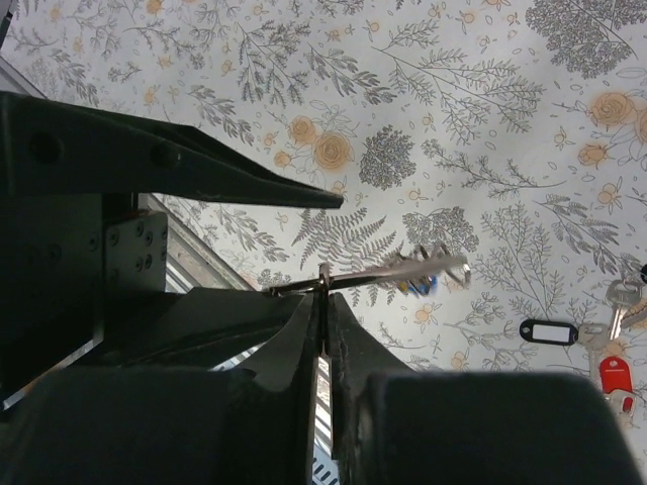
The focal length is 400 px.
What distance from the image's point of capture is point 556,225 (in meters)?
0.353

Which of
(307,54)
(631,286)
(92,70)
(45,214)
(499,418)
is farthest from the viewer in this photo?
(92,70)

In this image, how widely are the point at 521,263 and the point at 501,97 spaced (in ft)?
0.501

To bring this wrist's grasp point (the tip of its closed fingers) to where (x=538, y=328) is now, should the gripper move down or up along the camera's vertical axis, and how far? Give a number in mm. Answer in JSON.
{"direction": "down", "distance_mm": 57}

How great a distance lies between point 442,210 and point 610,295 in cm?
16.3

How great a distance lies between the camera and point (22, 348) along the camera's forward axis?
0.395 ft

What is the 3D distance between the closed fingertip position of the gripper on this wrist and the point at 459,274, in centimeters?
26.5

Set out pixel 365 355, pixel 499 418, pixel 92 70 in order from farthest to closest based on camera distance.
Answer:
1. pixel 92 70
2. pixel 365 355
3. pixel 499 418

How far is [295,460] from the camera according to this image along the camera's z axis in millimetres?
61

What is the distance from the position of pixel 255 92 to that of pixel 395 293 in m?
0.268

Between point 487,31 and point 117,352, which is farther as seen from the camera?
point 487,31

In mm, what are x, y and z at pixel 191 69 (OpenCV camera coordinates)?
(-159, -209, 462)

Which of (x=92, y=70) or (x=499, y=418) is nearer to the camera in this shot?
(x=499, y=418)

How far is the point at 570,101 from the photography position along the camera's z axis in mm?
339

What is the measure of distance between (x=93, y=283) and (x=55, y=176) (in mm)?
52

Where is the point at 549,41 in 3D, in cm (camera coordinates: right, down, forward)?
(19.3, -17.8, 33.9)

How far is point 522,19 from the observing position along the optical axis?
1.129 ft

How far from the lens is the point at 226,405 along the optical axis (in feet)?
0.105

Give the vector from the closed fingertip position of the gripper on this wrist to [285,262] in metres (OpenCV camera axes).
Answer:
(-0.046, -0.002, 0.298)

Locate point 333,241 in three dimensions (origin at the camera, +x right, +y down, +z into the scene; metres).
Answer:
(0.006, -0.005, 0.426)

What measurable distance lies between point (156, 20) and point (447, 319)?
0.481m

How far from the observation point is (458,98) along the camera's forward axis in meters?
0.369

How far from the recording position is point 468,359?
39.2 centimetres

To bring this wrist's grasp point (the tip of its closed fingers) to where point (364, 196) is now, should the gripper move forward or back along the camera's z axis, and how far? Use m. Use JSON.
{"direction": "forward", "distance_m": 0.260}

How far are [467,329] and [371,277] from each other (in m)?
0.287

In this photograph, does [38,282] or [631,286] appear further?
[631,286]

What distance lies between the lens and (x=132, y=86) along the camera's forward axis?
0.492 m
